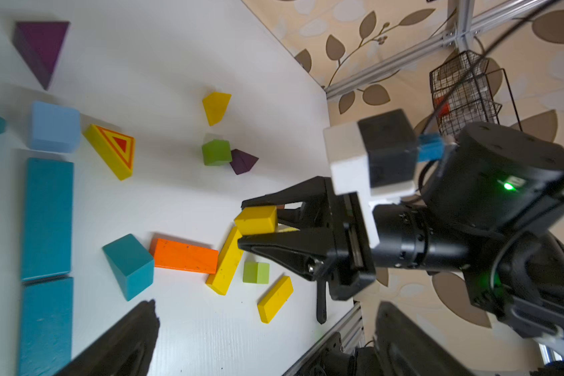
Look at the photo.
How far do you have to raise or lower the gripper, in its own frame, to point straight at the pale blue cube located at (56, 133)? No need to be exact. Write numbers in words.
Up by forty-two millimetres.
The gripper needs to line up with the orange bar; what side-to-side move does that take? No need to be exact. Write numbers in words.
Left by one hundred seven millimetres.
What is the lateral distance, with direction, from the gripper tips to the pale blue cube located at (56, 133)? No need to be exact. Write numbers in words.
Left by one hundred seventy-two millimetres.
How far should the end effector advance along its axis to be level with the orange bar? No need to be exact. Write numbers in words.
One hundred thirty-five millimetres.
